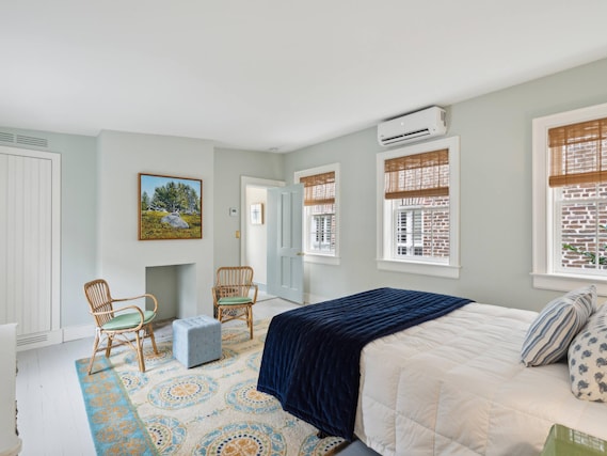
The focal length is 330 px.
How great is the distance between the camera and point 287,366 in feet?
7.35

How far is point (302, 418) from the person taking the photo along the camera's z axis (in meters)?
2.02

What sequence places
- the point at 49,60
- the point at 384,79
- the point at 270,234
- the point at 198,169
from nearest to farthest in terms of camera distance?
the point at 49,60, the point at 384,79, the point at 198,169, the point at 270,234

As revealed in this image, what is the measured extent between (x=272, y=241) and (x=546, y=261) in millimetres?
3938

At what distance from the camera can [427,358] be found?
1764mm

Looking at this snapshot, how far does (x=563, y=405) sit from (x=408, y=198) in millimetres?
2993

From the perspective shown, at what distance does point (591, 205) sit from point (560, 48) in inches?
51.5

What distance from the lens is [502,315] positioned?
2516 mm

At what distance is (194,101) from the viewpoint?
129 inches

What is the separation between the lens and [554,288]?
2.99 m

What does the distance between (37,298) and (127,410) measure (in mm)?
2392

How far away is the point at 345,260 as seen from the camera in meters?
4.87

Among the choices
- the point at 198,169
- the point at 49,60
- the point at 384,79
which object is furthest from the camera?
the point at 198,169

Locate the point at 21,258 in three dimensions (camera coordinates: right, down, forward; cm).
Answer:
(-329, 36, 376)

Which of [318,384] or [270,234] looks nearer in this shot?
[318,384]

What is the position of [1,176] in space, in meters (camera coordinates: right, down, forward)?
(-3.41, -0.58, 3.63)

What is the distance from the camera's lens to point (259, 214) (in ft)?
23.0

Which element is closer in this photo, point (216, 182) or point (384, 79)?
point (384, 79)

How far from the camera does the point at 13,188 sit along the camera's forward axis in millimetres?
3694

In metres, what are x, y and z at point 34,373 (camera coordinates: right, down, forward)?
(-2.53, 1.37, 3.04)

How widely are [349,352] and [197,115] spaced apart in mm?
3001

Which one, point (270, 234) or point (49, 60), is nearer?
point (49, 60)

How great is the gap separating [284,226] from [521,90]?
364 cm
